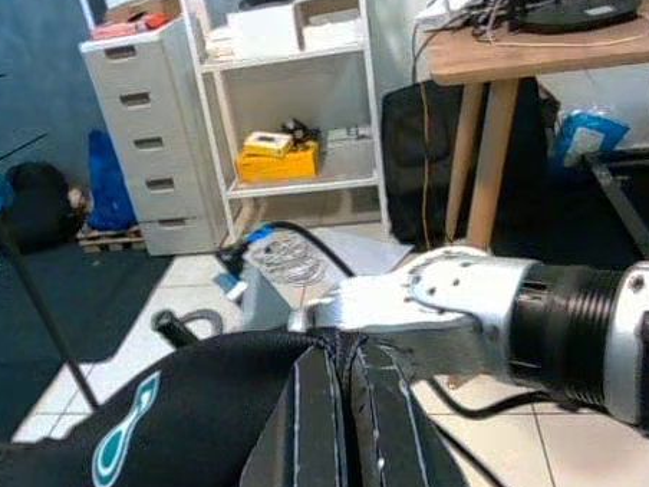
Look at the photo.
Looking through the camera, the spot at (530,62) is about 0.948 metres away.
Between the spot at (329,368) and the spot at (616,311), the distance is 0.175 metres.
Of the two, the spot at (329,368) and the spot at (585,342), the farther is the spot at (585,342).
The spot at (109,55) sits 1.594 metres from the camera.
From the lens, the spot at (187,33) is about 1.717 metres away.
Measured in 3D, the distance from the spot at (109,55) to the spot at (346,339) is 1.690 metres.
